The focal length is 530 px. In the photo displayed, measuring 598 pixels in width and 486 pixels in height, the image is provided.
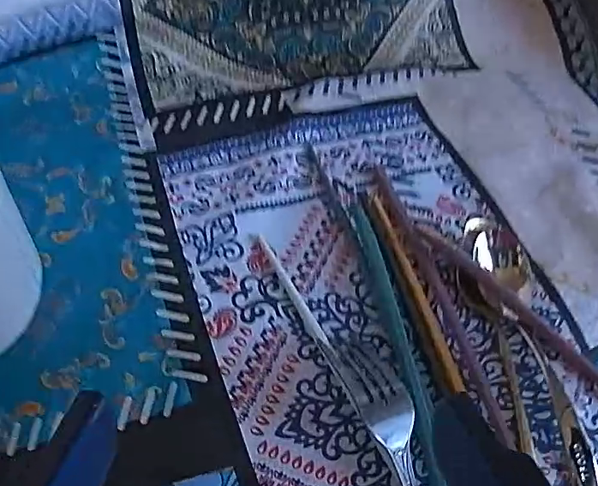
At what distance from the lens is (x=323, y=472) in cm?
19.4

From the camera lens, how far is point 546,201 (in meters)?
0.292

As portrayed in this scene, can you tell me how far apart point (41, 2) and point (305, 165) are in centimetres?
19.9

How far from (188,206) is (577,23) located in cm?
35.8

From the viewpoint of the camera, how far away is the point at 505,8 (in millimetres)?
380

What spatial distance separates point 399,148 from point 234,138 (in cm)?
9.7

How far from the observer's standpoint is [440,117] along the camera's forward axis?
32.6 centimetres

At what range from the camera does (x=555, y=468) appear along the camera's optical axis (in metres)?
0.197

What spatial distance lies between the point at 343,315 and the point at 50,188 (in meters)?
0.171

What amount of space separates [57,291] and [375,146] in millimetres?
192

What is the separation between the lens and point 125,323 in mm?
224

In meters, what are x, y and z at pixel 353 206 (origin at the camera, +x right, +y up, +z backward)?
(0.028, 0.019, -0.274)

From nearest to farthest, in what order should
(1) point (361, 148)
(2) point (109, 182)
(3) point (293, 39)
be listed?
1. (2) point (109, 182)
2. (1) point (361, 148)
3. (3) point (293, 39)

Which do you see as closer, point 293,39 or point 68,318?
point 68,318

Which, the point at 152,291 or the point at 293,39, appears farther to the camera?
the point at 293,39

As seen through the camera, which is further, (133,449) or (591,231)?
(591,231)

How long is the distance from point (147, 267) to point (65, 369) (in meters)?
0.063

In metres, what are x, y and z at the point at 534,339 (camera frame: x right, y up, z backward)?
(0.113, -0.045, -0.232)

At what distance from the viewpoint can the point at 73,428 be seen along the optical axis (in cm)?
8.9

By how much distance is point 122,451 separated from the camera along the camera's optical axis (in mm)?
191

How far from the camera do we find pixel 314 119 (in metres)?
0.310

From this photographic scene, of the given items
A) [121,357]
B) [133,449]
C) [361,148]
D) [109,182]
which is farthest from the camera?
[361,148]

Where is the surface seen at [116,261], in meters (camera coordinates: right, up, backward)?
(-0.088, -0.009, -0.243)
